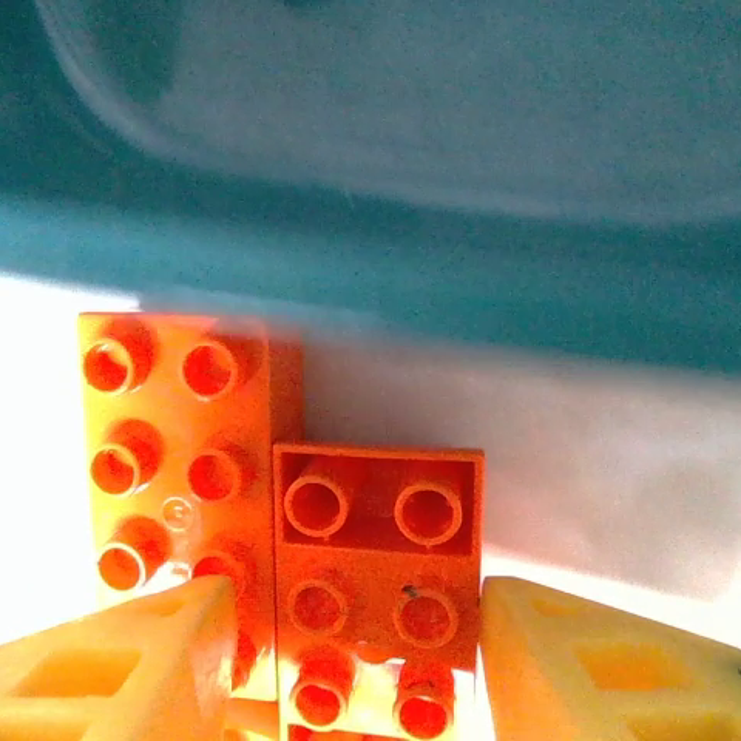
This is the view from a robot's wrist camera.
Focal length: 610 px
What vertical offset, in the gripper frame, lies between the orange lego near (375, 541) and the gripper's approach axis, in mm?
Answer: up: 12 mm
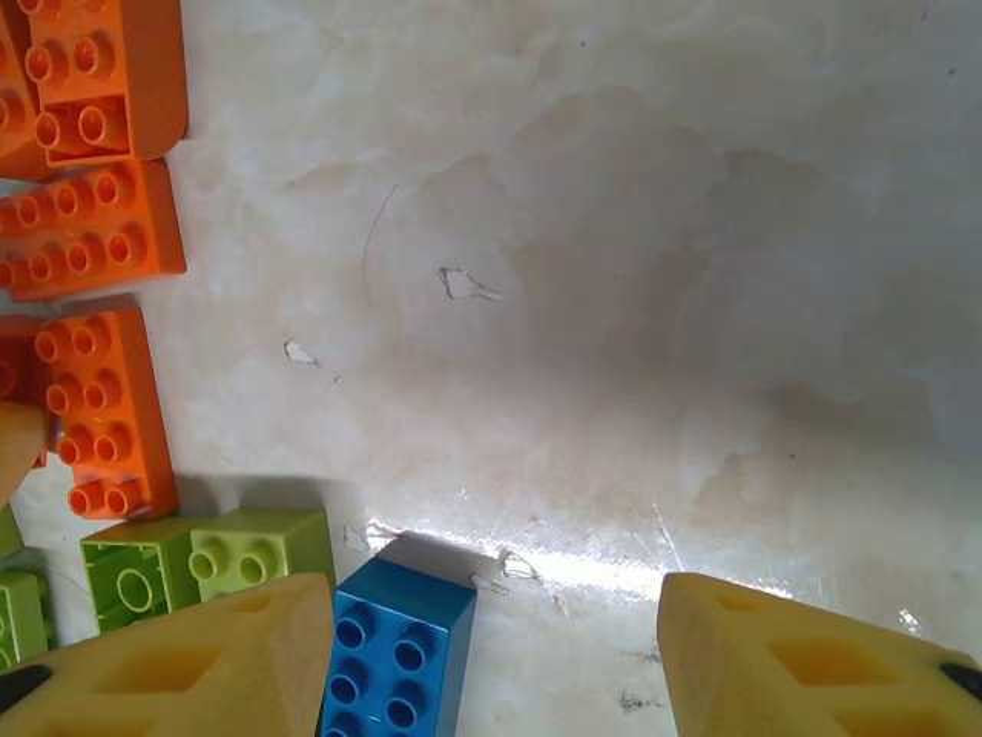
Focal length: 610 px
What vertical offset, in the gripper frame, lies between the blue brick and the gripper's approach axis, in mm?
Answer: down: 50 mm
